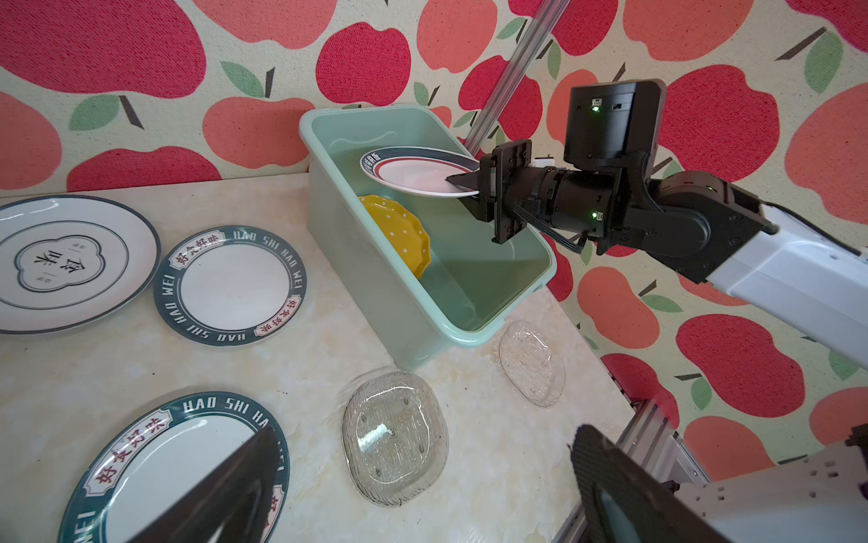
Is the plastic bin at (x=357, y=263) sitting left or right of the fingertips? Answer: From what I can see, left.
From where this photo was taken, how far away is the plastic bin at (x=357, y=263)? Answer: Its depth is about 443 millimeters.
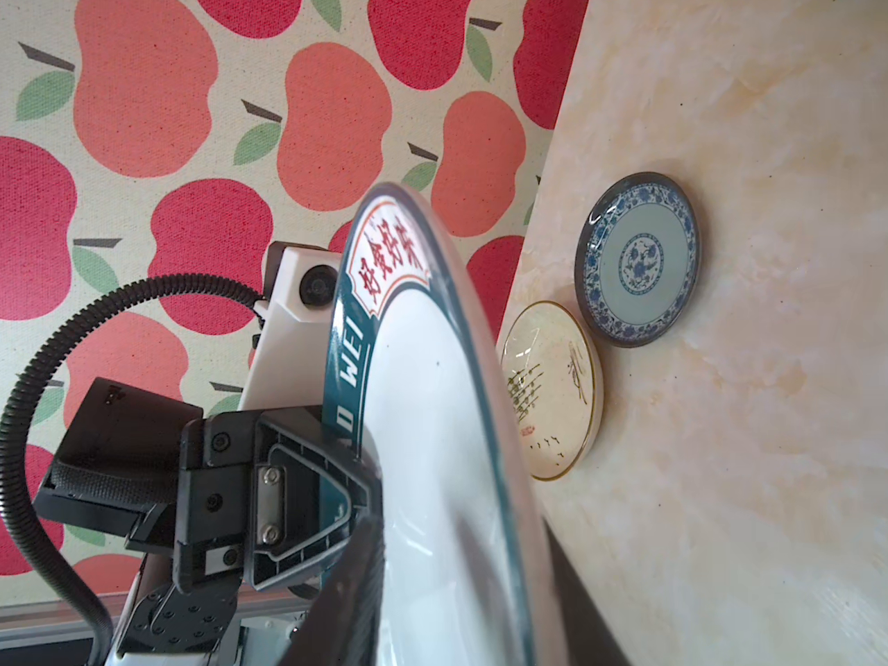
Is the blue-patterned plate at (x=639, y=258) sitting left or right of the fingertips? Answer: From what I can see, right.
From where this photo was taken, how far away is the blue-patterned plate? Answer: Its depth is about 437 millimeters.
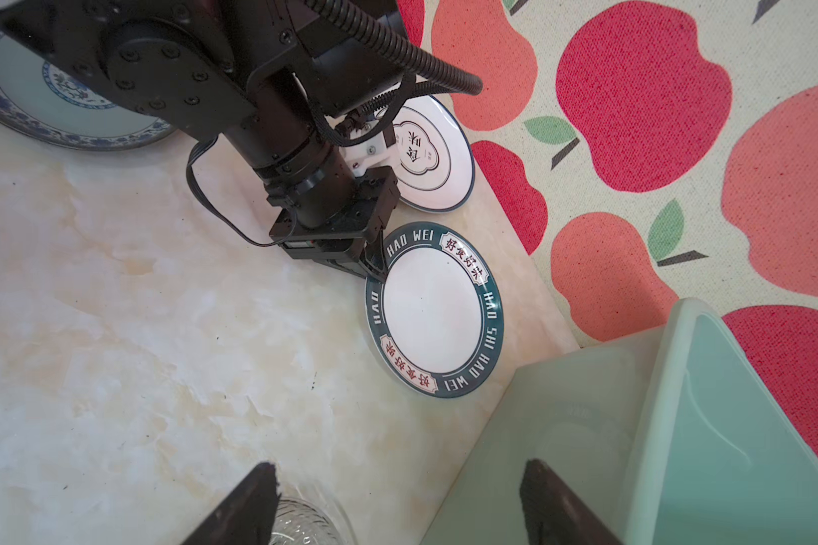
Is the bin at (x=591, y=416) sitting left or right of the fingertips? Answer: From what I can see, right.
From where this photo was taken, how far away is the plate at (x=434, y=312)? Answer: Its depth is about 379 millimeters.
